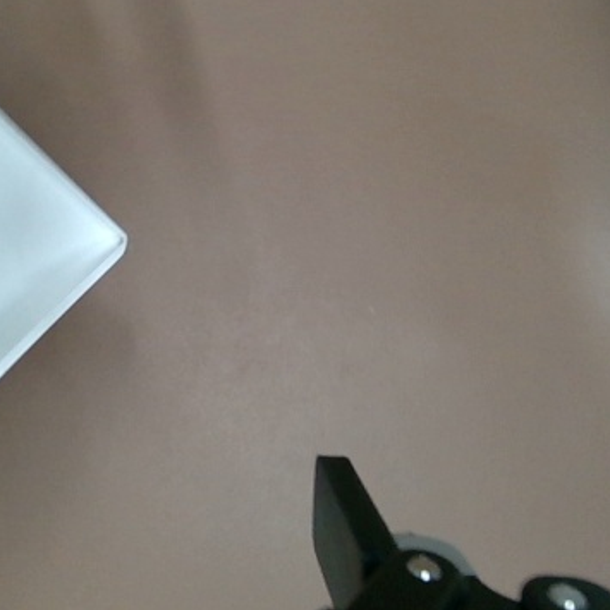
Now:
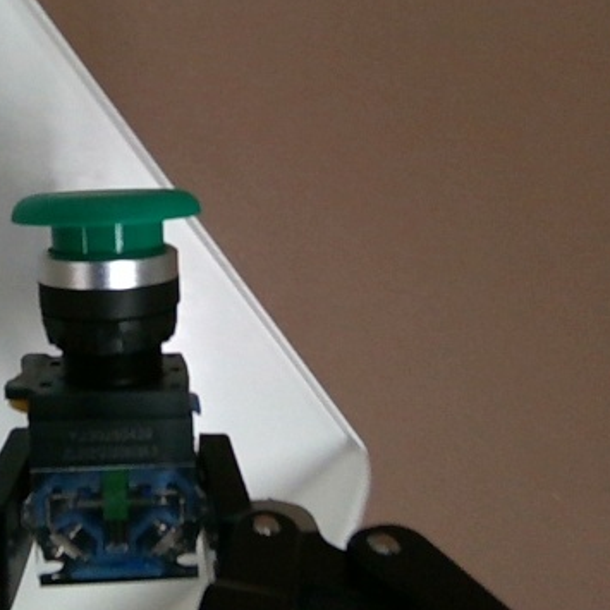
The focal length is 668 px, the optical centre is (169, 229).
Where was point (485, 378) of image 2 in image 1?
[288, 216]
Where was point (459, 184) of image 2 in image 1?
[237, 72]
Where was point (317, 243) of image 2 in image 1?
[129, 130]
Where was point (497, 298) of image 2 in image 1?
[286, 152]
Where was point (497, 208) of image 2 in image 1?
[273, 85]
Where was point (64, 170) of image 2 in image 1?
out of view
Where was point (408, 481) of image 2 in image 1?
[236, 303]
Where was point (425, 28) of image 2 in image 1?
out of view
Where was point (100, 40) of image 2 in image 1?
out of view
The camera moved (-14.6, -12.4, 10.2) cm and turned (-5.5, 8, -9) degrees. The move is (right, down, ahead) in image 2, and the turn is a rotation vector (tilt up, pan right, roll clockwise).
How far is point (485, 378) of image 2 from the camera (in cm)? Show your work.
In image 1: (288, 216)
Lens distortion: small
Corrected for the turn = (288, 216) rotated by (5.5, -8, 9) degrees = (200, 164)
Parallax in x = 200 - 485 = -285 px
Pixels from centre = 200 - 169 = 31 px
Depth = (focal length * move right - pixels from centre * move ahead) / parallax = (668 * (-14.6) - 31 * 10.2) / (-285) = (-9752.8 - 316.2) / (-285) = -10069 / (-285) = 35.3 cm
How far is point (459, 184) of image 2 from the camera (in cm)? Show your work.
In image 1: (237, 72)
Lens distortion: small
Corrected for the turn = (237, 72) rotated by (5.5, -8, 9) degrees = (174, 10)
Parallax in x = 174 - 459 = -285 px
Pixels from centre = 174 - 169 = 5 px
Depth = (focal length * move right - pixels from centre * move ahead) / parallax = (668 * (-14.6) - 5 * 10.2) / (-285) = (-9752.8 - 51) / (-285) = -9803.8 / (-285) = 34.4 cm
